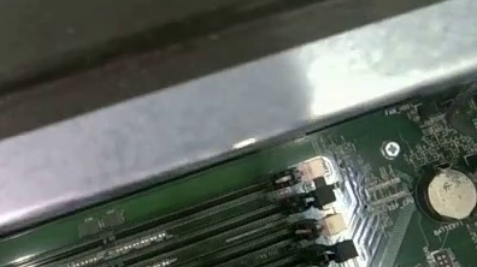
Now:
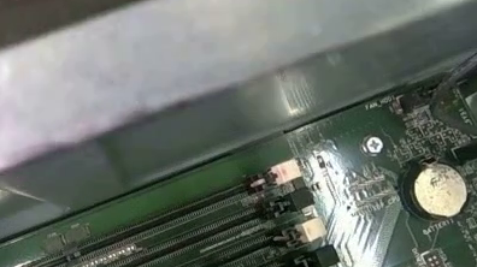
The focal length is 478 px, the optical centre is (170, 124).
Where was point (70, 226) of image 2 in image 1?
[106, 212]
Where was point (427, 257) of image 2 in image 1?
[436, 256]
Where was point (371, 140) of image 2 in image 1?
[389, 144]
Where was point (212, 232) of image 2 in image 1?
[238, 223]
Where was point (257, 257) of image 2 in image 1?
[279, 249]
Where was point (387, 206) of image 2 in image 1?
[401, 206]
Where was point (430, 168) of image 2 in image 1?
[444, 173]
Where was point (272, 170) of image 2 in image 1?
[298, 168]
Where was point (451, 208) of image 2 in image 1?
[461, 211]
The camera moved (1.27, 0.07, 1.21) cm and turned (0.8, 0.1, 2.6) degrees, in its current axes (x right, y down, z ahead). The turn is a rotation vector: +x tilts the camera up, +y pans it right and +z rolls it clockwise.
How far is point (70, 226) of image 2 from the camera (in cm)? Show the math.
In image 1: (106, 212)
Lens distortion: small
Without the rotation = (106, 212) rotated by (-0.8, -0.1, -2.6) degrees = (109, 222)
Disparity in x = 109 − 70 = 39 px
Pixels from centre = 109 − 170 = -61 px
Depth = (focal length × move right − pixels from centre × move ahead) / disparity = (478 × 1.27 − (-61) × 1.21) / 39 = (607.06 − (-73.81)) / 39 = 680.87 / 39 = 17.5 cm
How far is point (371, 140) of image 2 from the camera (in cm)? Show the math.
In image 1: (389, 144)
Lens distortion: small
Without the rotation = (389, 144) rotated by (-0.8, -0.1, -2.6) degrees = (389, 141)
Disparity in x = 389 − 371 = 18 px
Pixels from centre = 389 − 170 = 219 px
Depth = (focal length × move right − pixels from centre × move ahead) / disparity = (478 × 1.27 − 219 × 1.21) / 18 = (607.06 − 264.99) / 18 = 342.07 / 18 = 19.0 cm
